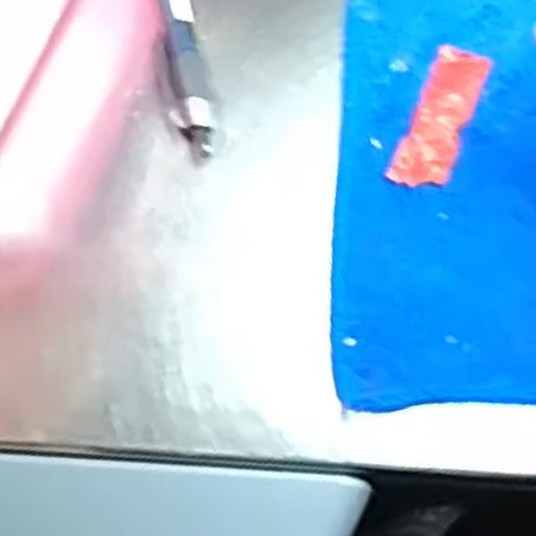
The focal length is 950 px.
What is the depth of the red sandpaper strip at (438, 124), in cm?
33.9
